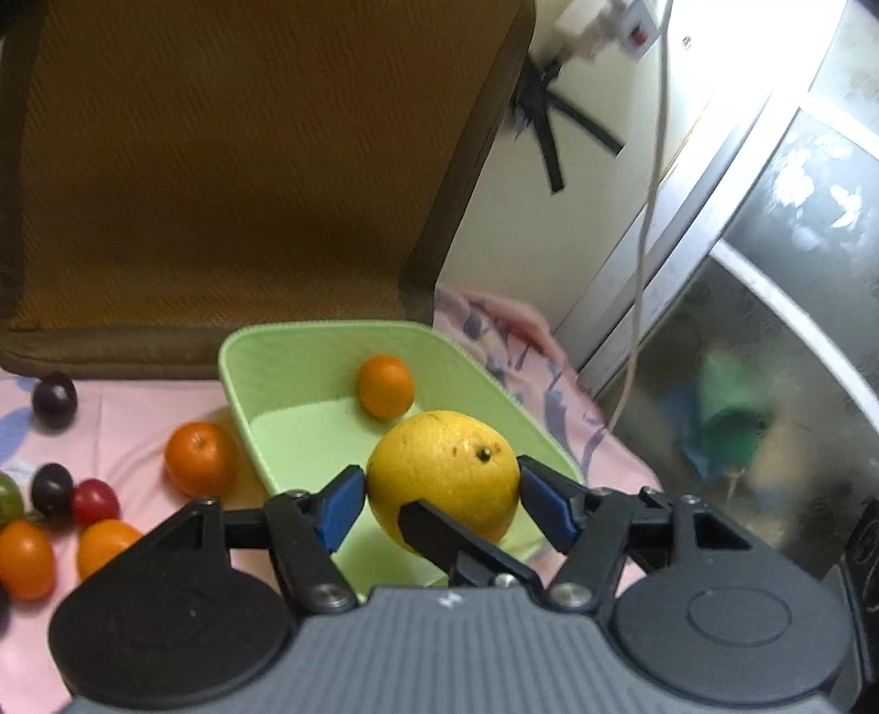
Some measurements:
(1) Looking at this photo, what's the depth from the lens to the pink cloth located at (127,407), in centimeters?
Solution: 17.6 cm
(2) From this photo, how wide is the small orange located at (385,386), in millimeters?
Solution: 39 mm
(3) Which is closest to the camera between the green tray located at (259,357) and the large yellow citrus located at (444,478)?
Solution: the large yellow citrus
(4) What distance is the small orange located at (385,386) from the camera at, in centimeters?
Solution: 25.4 cm
